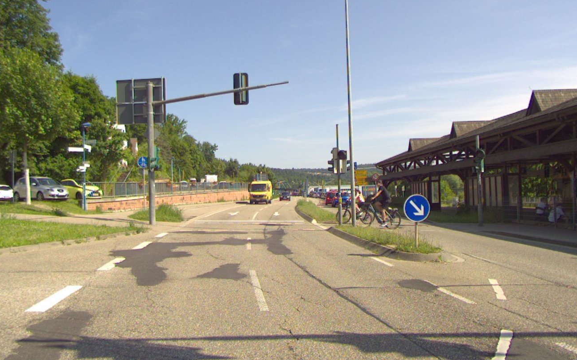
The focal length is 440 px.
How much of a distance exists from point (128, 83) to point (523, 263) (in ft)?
54.2

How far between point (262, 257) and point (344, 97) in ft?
28.9

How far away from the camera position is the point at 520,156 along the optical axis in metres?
22.6

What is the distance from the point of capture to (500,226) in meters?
18.4

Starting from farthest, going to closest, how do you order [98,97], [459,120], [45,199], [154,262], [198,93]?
[98,97], [459,120], [45,199], [198,93], [154,262]

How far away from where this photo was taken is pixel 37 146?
136ft

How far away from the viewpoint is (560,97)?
25.3 meters

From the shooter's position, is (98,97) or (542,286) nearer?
(542,286)

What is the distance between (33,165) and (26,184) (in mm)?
24507

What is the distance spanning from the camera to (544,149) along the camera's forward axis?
61.9ft

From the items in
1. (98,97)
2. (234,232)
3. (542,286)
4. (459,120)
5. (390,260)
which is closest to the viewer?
(542,286)

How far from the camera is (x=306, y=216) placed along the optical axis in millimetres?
23301

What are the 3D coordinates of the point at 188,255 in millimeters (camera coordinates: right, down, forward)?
(-2306, 1668, 9869)

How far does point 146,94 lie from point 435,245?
520 inches

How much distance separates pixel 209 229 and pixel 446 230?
29.1 feet

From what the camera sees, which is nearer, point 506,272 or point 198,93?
point 506,272

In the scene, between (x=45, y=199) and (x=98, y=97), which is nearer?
(x=45, y=199)

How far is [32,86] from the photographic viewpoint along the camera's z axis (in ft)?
67.0

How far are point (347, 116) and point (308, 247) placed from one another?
6.91 meters

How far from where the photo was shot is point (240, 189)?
223 ft

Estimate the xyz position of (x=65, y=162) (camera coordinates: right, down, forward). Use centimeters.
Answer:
(-2371, -182, 4461)

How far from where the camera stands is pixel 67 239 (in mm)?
11961

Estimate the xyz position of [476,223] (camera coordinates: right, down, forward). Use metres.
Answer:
(8.04, 1.82, 19.91)
